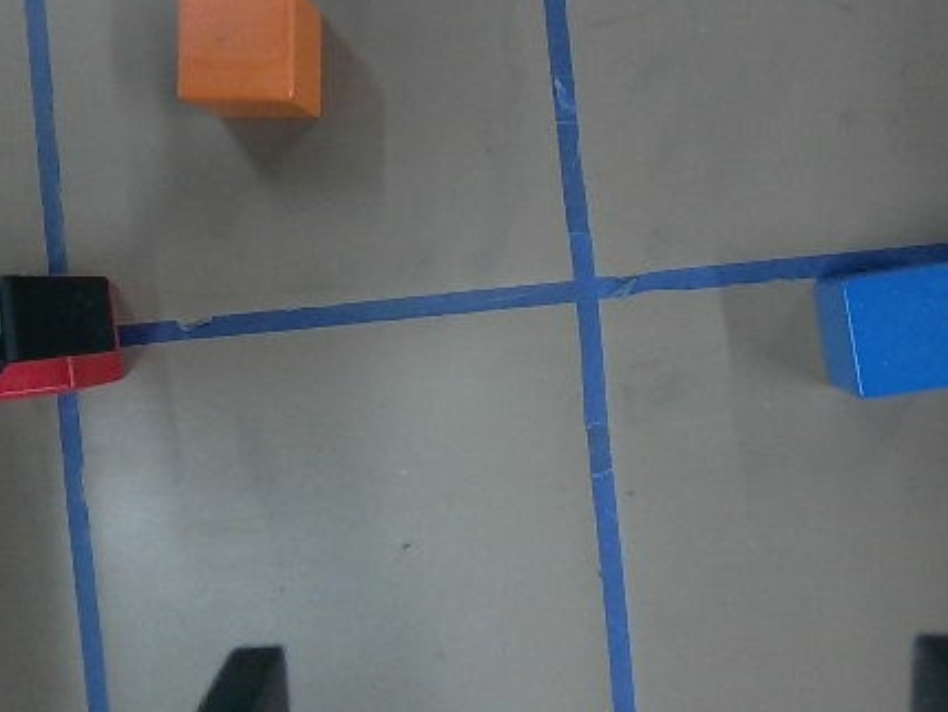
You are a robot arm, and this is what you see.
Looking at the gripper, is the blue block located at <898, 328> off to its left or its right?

Right.

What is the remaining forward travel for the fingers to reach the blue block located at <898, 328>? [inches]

10.1 inches.

